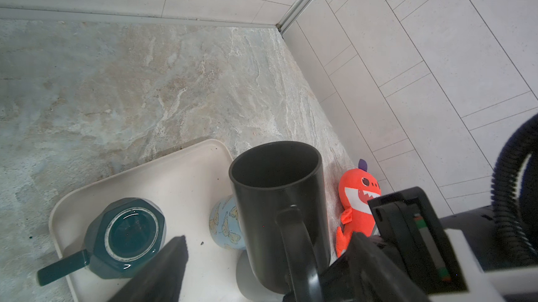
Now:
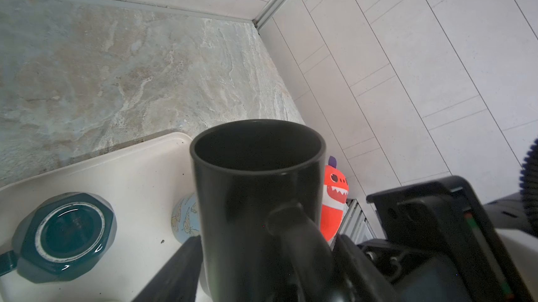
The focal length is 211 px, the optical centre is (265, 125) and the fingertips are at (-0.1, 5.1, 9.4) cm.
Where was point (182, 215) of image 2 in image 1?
[220, 218]
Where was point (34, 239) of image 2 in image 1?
[104, 240]
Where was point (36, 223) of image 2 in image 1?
[105, 226]
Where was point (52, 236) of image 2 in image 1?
[117, 238]
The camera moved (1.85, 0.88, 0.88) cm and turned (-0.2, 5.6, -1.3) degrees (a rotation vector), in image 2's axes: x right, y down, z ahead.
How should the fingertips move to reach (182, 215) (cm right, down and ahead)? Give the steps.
In image 1: (220, 218)
Lens distortion: small
Corrected for the turn = (220, 218) rotated by (0.2, -5.6, 1.3) degrees = (196, 218)
Parallax in x = 196 - 182 = 14 px
Pixels from centre = 196 - 265 = -69 px
Depth = (focal length * move right - pixels from centre * move ahead) / parallax = (211 * 1.85 - (-69) * 0.88) / 14 = (390.35 - (-60.72)) / 14 = 451.07 / 14 = 32.2 cm
Right of the camera ≈ -12.6 cm
Down from the camera ≈ 12.7 cm
From the fingertips = (right, down, depth) - fingertips = (-12.6, 12.7, 32.2) - (-0.1, 5.1, 9.4) = (-12.5, 7.6, 22.8) cm
Between the fingers? no
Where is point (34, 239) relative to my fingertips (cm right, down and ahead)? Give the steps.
In image 1: (104, 240)
Lens distortion: small
Corrected for the turn = (104, 240) rotated by (0.2, -5.6, 1.3) degrees = (66, 245)
Parallax in x = 66 - 34 = 32 px
Pixels from centre = 66 - 265 = -199 px
Depth = (focal length * move right - pixels from centre * move ahead) / parallax = (211 * 1.85 - (-199) * 0.88) / 32 = (390.35 - (-175.12)) / 32 = 565.47 / 32 = 17.7 cm
Right of the camera ≈ -19.5 cm
Down from the camera ≈ 9.0 cm
From the fingertips = (right, down, depth) - fingertips = (-19.5, 9.0, 17.7) - (-0.1, 5.1, 9.4) = (-19.4, 3.9, 8.3) cm
Between the fingers? no
